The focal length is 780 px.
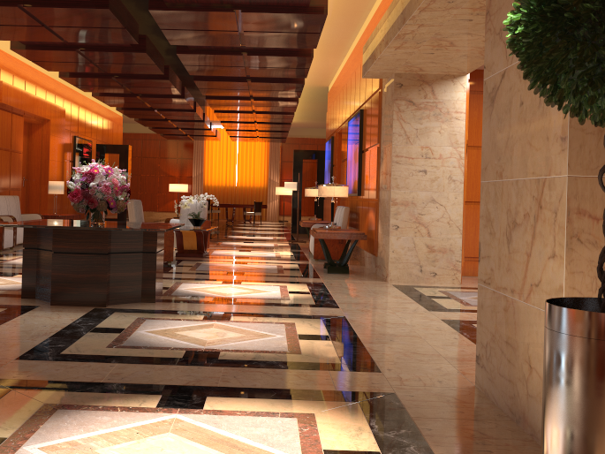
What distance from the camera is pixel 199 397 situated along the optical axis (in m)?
4.13

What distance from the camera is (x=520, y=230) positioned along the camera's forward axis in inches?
155

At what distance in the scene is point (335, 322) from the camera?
6.82 meters

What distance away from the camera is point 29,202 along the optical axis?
1814cm

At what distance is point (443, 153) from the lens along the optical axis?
10.3 meters

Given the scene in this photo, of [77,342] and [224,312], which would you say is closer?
[77,342]

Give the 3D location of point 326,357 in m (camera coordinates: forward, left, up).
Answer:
(5.34, -0.16, -0.87)

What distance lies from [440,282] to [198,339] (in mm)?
5265

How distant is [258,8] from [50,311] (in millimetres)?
4528

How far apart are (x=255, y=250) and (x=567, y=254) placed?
12334mm

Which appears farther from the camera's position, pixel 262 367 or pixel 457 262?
pixel 457 262

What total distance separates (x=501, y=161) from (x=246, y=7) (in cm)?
579

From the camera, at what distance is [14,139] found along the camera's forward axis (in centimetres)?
1601

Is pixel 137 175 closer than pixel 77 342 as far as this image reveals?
No

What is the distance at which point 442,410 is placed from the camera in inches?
162

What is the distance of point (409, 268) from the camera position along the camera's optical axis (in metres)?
10.4

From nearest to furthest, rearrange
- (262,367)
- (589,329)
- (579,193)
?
1. (589,329)
2. (579,193)
3. (262,367)

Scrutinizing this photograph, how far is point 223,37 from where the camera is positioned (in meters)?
10.8

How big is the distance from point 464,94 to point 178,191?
24382 mm

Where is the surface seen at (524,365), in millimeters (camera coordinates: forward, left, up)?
(3852, -1054, -657)

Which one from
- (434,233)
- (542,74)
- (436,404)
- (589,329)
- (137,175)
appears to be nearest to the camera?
(589,329)

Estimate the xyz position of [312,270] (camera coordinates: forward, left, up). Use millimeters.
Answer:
(11606, -138, -641)

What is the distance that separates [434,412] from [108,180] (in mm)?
4621
